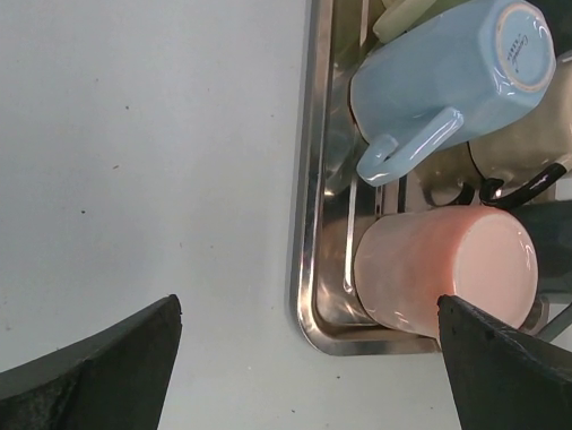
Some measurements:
Ignoring the half of the frame that the mug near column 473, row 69 is missing from, which half remains to look at, right or left?

right

Should an alarm that triggers when the mug is right of the gripper in the camera view stay silent?

no

